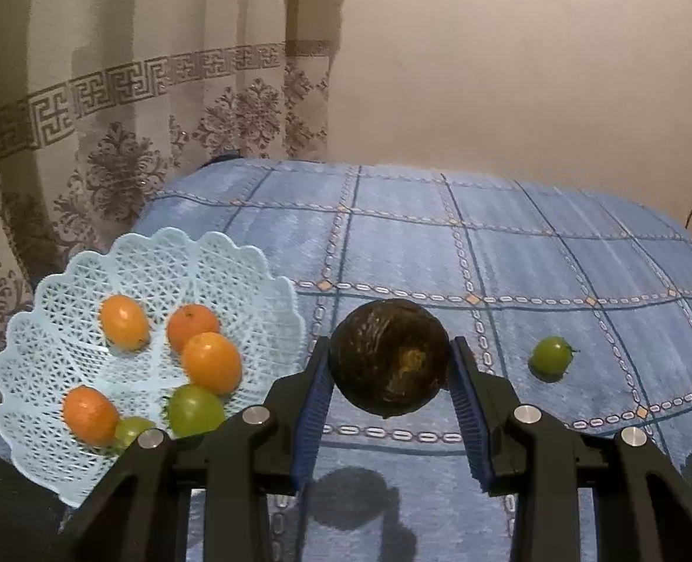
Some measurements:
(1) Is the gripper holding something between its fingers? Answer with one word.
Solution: Yes
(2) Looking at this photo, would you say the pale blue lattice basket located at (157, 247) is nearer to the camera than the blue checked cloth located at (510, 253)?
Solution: yes
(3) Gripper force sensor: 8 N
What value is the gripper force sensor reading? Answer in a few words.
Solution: 8 N
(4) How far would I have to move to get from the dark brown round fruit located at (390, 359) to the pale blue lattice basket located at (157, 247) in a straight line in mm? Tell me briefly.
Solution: Estimated: 234 mm.
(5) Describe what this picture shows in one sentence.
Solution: A black gripper holds a dark brown round object above a blue patterned cloth, with a pale lattice basket of orange and green fruits on the left, a small green fruit on the right, and a patterned curtain and plain wall behind.
